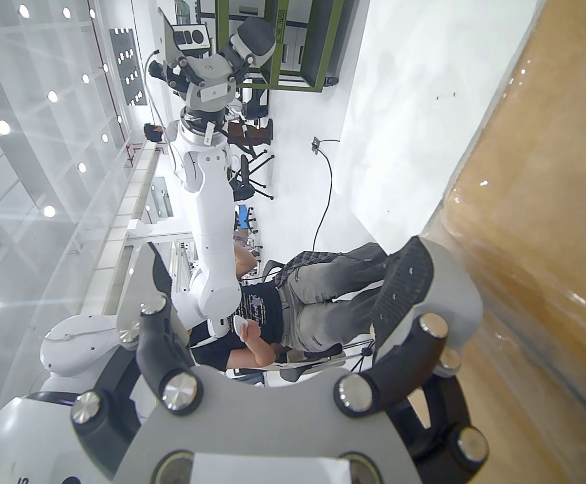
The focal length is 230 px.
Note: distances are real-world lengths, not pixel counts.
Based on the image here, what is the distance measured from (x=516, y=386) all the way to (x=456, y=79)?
0.31m

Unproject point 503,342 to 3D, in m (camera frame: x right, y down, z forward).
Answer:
(0.088, 0.043, 0.098)

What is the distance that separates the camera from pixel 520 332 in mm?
90

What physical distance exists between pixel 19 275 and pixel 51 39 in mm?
4513

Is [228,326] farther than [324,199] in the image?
No

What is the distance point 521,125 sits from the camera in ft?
0.26

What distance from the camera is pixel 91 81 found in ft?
15.20

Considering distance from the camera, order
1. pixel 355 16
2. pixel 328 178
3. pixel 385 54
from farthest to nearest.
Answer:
pixel 328 178
pixel 355 16
pixel 385 54

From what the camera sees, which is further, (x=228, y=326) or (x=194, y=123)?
(x=228, y=326)

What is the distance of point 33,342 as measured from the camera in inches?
128.43

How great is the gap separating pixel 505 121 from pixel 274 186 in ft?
10.57

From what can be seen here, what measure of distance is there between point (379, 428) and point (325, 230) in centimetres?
195.2

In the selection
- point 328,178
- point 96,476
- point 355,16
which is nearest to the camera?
point 96,476

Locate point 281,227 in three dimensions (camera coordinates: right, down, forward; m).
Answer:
(-0.191, -0.181, 3.091)

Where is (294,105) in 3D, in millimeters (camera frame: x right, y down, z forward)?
(-3, -1364, 2278)

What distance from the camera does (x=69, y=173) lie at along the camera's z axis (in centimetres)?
424.0

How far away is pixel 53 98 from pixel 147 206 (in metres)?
2.71

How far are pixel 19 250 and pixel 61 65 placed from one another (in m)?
3.72

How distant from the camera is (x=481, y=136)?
9.5 centimetres

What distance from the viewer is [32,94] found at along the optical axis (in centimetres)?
336.1

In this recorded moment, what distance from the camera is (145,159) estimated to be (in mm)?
5550

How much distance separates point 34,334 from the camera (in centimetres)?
331.7

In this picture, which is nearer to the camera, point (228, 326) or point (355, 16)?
point (228, 326)
